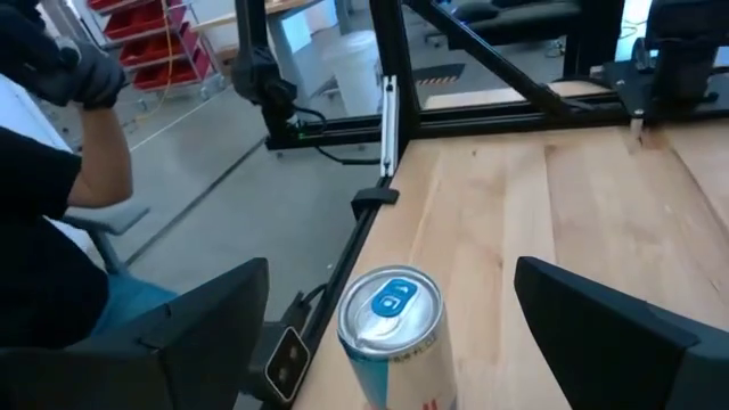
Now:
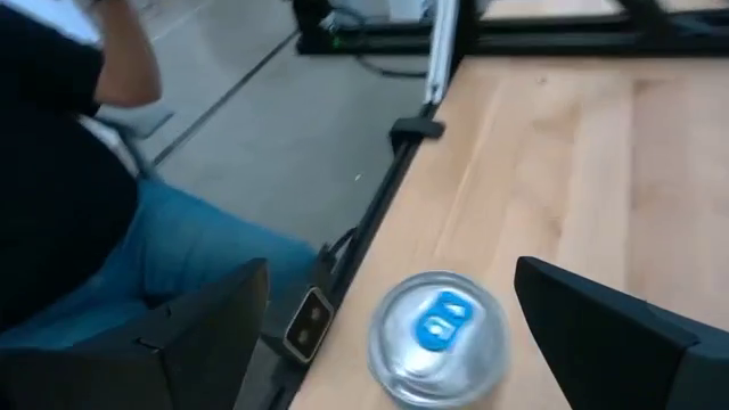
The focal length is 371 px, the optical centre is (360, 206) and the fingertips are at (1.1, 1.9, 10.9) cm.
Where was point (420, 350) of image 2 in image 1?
[379, 317]
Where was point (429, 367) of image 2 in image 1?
[386, 329]
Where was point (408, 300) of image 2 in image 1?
[366, 290]
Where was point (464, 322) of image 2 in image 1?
[410, 296]
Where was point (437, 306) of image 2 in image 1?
[389, 289]
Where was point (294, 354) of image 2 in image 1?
[276, 392]
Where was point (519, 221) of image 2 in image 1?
[467, 259]
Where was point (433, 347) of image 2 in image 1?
[388, 314]
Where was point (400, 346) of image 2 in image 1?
[363, 320]
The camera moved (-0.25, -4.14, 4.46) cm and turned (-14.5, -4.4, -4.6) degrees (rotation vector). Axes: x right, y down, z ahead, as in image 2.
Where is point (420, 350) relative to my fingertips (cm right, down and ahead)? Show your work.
In image 1: (379, 317)
Lens distortion: small
With the camera's turn undone = (379, 317) rotated by (14.5, 4.4, 4.6) degrees = (401, 223)
Parallax in y = 223 − 350 = -127 px
Pixels from centre = 223 − 206 = 17 px
Depth = (focal length × move down − pixels from centre × move ahead) ÷ parallax = (371 × (-4.14) − 17 × 4.46) ÷ (-127) = (-1535.94 − 75.82) ÷ (-127) = -1611.76 ÷ (-127) = 12.7 cm
Right of the camera = (x − centre x) × depth ÷ focal length = (420 − 360) × 12.7 ÷ 371 = 2.1 cm
Down from the camera = (y − centre y) × depth ÷ focal length = (350 − 206) × 12.7 ÷ 371 = 4.9 cm
From the fingertips = (right, down, depth) − fingertips = (2.1, 4.9, 12.7) − (1.1, 1.9, 10.9) = (1.0, 3.0, 1.8) cm
Between the fingers? no
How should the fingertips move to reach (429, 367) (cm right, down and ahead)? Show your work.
In image 1: (386, 329)
Lens distortion: small
With the camera's turn undone = (386, 329) rotated by (14.5, 4.4, 4.6) degrees = (407, 234)
Parallax in y = 234 − 367 = -133 px
Pixels from centre = 234 − 206 = 28 px
Depth = (focal length × move down − pixels from centre × move ahead) ÷ parallax = (371 × (-4.14) − 28 × 4.46) ÷ (-133) = (-1535.94 − 124.88) ÷ (-133) = -1660.82 ÷ (-133) = 12.5 cm
Right of the camera = (x − centre x) × depth ÷ focal length = (429 − 360) × 12.5 ÷ 371 = 2.3 cm
Down from the camera = (y − centre y) × depth ÷ focal length = (367 − 206) × 12.5 ÷ 371 = 5.4 cm
From the fingertips = (right, down, depth) − fingertips = (2.3, 5.4, 12.5) − (1.1, 1.9, 10.9) = (1.2, 3.5, 1.6) cm
Between the fingers? no
